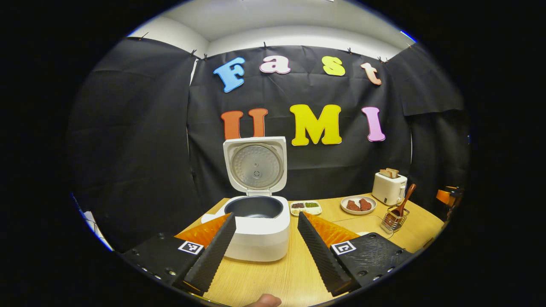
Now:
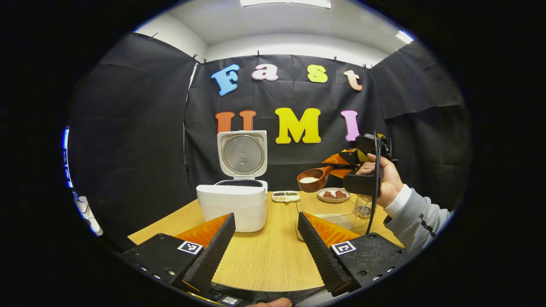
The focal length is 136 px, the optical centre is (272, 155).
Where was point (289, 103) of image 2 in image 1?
[305, 99]
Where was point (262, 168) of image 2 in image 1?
[281, 182]
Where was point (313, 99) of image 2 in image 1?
[331, 94]
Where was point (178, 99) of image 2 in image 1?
[178, 100]
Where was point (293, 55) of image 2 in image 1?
[304, 46]
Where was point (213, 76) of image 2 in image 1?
[215, 71]
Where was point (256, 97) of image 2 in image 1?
[266, 93]
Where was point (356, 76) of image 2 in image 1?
[374, 70]
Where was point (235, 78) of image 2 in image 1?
[241, 72]
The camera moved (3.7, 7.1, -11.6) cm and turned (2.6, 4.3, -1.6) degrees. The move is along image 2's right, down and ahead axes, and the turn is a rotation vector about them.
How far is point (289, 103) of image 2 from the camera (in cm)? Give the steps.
Same point in image 1: (305, 99)
Lens distortion: too large to triangulate
Depth by eye ≈ 94.1 cm
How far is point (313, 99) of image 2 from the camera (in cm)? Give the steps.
Same point in image 1: (331, 94)
Lens distortion: too large to triangulate
Depth by eye ≈ 93.6 cm
